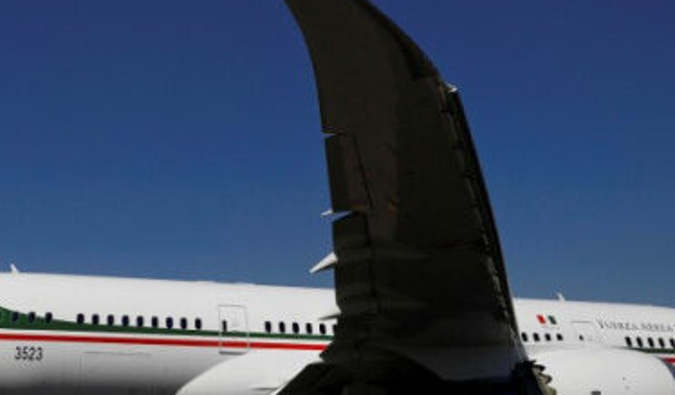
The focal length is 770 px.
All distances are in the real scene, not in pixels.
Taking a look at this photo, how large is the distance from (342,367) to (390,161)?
5.33 metres

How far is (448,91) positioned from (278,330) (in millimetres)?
7720

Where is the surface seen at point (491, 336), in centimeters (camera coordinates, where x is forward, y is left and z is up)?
(1062, -201, -183)

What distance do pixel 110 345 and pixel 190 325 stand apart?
134 cm

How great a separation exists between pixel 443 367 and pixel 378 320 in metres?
1.21

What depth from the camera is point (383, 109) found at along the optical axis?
6620 mm

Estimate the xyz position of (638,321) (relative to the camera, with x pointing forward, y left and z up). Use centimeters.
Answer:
(1644, -597, -247)

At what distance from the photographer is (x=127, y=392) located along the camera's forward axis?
12149 millimetres

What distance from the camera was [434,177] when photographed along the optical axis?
293 inches

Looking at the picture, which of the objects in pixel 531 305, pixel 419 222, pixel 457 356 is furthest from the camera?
pixel 531 305

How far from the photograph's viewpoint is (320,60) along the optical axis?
6105mm

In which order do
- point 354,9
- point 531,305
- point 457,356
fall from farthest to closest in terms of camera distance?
1. point 531,305
2. point 457,356
3. point 354,9

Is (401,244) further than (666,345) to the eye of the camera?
No

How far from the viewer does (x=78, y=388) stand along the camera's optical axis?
39.0ft

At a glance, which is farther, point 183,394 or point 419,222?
point 183,394

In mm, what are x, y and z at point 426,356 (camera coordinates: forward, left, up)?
(11026, -1213, -2188)

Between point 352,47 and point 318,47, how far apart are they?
267 mm

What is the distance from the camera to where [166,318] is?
1262cm

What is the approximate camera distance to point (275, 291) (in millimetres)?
14135

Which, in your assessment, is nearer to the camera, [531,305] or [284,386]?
[284,386]

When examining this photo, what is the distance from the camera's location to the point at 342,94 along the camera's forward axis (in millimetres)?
6510

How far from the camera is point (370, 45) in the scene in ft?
19.7

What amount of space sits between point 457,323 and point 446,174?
367 centimetres
